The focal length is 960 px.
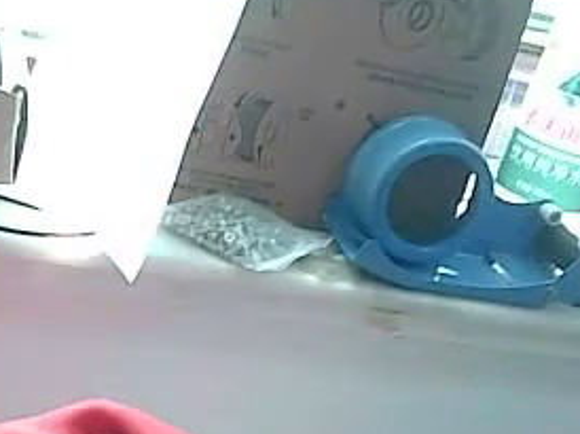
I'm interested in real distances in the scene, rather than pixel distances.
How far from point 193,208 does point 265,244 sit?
4.4 cm

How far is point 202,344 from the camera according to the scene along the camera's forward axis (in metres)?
0.506

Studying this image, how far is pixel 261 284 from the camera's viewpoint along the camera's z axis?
0.495m

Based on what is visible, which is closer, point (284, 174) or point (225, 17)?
point (225, 17)

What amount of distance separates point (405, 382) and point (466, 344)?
0.039 m

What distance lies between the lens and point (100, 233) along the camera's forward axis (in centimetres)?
46.7

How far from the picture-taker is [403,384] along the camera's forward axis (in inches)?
21.14

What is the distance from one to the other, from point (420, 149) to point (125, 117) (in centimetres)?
15.7

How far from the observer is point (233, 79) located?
52.0 cm

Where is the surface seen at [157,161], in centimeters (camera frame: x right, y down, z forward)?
(-5.8, -2.4, 42.2)

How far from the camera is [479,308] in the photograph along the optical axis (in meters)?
0.526

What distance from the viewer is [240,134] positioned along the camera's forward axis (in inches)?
20.95

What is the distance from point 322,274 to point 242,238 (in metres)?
0.047

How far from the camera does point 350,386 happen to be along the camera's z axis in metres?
0.533

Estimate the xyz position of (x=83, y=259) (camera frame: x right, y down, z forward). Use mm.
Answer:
(-103, 21, 475)

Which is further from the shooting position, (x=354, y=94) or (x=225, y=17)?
(x=354, y=94)

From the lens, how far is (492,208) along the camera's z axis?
1.833 feet

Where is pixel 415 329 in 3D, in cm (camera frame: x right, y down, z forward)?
(6.8, 6.0, 52.2)

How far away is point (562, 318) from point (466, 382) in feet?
0.201

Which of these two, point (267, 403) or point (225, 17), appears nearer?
point (225, 17)

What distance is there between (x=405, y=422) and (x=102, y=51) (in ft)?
0.867
